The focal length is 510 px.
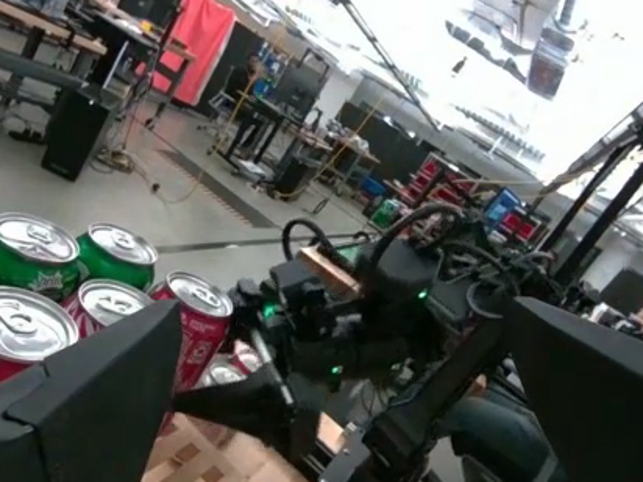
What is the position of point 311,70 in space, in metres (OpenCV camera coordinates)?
(-0.110, -1.784, 5.275)

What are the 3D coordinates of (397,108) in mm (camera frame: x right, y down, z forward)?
(777, -1372, 5239)

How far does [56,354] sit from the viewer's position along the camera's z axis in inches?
3.00

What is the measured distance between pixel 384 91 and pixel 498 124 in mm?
1178

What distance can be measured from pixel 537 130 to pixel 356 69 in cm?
187.5

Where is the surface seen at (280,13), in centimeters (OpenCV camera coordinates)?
(-43.6, -238.6, 523.7)

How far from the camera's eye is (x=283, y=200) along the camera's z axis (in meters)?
5.539

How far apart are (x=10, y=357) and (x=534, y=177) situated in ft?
16.961

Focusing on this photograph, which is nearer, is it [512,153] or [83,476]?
[83,476]

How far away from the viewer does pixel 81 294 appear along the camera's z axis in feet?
0.931

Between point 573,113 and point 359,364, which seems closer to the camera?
point 359,364

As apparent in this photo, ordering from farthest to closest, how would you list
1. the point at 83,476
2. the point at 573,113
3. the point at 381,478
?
the point at 573,113, the point at 381,478, the point at 83,476

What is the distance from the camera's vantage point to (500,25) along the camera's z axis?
4733 millimetres

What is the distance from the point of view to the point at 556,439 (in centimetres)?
9.2

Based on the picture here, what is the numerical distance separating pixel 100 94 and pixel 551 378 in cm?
375.0

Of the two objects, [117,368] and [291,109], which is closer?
[117,368]

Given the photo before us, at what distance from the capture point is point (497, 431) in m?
1.852

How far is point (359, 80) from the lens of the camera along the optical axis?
5.282 metres

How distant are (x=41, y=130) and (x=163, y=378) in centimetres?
403.0

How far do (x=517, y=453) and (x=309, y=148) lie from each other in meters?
4.197

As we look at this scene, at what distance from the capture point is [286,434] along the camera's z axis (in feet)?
1.201

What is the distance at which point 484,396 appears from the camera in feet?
6.233

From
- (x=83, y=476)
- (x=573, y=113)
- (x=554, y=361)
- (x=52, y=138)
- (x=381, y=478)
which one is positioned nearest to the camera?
(x=83, y=476)
